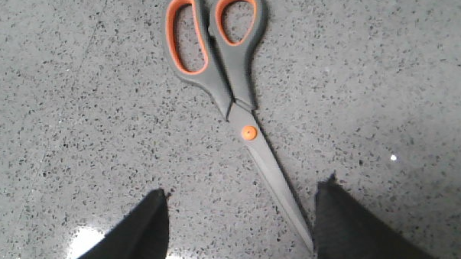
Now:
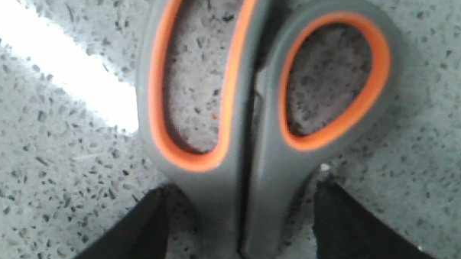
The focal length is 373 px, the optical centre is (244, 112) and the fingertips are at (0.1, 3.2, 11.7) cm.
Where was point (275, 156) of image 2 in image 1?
[227, 51]
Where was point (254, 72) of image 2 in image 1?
[207, 30]
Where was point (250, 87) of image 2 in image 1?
[208, 36]
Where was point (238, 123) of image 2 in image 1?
[209, 48]
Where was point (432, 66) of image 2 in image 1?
out of view
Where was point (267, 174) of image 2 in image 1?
[227, 60]
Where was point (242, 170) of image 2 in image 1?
[219, 67]
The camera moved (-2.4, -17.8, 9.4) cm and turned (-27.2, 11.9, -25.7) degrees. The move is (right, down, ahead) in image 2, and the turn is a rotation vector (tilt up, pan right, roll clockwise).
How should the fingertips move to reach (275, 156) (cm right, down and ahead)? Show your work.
Same point in image 1: (227, 51)
Lens distortion: small
With the camera's turn undone = (227, 51) rotated by (27.2, -11.9, 25.7) degrees = (219, -184)
Disparity in y = -184 - 156 = -340 px
Pixels from centre = -184 - 112 = -296 px
Depth = (focal length * move down - pixels from centre * move ahead) / disparity = (373 * (-17.8) - (-296) * 9.4) / (-340) = (-6639.4 - (-2782.4)) / (-340) = -3857 / (-340) = 11.3 cm
Right of the camera = (x - centre x) * depth / focal length = (275 - 244) * 11.3 / 373 = 0.9 cm
Down from the camera = (y - centre y) * depth / focal length = (156 - 112) * 11.3 / 373 = 1.3 cm
Offset = (right, down, depth) - fingertips = (0.9, 1.3, 11.3) - (0.1, 3.2, 11.7) = (0.8, -1.9, -0.4) cm
Between the fingers? no
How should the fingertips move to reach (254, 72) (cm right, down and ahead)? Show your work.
Same point in image 1: (207, 30)
Lens distortion: small
With the camera's turn undone = (207, 30) rotated by (27.2, -11.9, 25.7) degrees = (207, -231)
Disparity in y = -231 - 72 = -303 px
Pixels from centre = -231 - 112 = -343 px
Depth = (focal length * move down - pixels from centre * move ahead) / disparity = (373 * (-17.8) - (-343) * 9.4) / (-303) = (-6639.4 - (-3224.2)) / (-303) = -3415.2 / (-303) = 11.3 cm
Right of the camera = (x - centre x) * depth / focal length = (254 - 244) * 11.3 / 373 = 0.3 cm
Down from the camera = (y - centre y) * depth / focal length = (72 - 112) * 11.3 / 373 = -1.2 cm
Offset = (right, down, depth) - fingertips = (0.3, -1.2, 11.3) - (0.1, 3.2, 11.7) = (0.2, -4.4, -0.4) cm
Between the fingers? no
